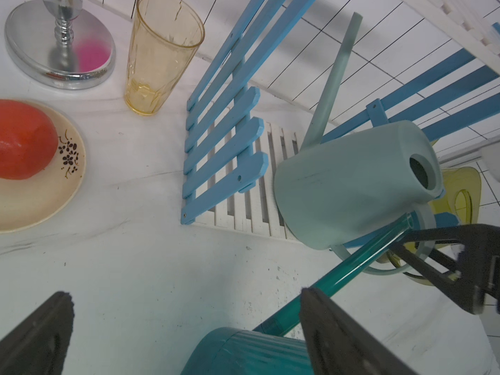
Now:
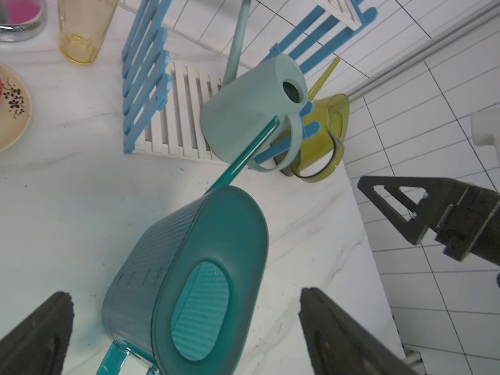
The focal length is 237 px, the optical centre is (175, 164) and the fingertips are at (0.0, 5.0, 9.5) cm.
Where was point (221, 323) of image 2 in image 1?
out of view
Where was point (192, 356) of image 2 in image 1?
out of view
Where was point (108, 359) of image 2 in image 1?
out of view
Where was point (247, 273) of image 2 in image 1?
out of view
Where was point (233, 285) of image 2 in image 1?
out of view
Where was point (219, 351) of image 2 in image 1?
out of view
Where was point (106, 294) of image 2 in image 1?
out of view
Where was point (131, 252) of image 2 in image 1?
[181, 374]
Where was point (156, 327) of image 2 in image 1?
out of view
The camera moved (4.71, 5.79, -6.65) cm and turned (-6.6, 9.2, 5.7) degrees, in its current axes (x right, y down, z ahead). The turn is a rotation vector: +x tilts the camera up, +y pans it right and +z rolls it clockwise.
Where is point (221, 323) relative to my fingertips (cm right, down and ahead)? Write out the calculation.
Same point in image 1: out of view, so can't triangulate
Depth ≈ 21.1 cm
Right of the camera ≈ 4.0 cm
Down from the camera ≈ 13.3 cm
From the fingertips = (right, down, depth) − fingertips = (4.0, 13.3, 21.1) − (0.0, 5.0, 9.5) = (4.0, 8.3, 11.6) cm
Would the fingertips close on that exact spot? no
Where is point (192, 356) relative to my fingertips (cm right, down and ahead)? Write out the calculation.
Same point in image 1: out of view, so can't triangulate
Depth ≈ 20.5 cm
Right of the camera ≈ 1.5 cm
Down from the camera ≈ 15.6 cm
From the fingertips = (right, down, depth) − fingertips = (1.5, 15.6, 20.5) − (0.0, 5.0, 9.5) = (1.5, 10.6, 11.0) cm
Would the fingertips close on that exact spot? no
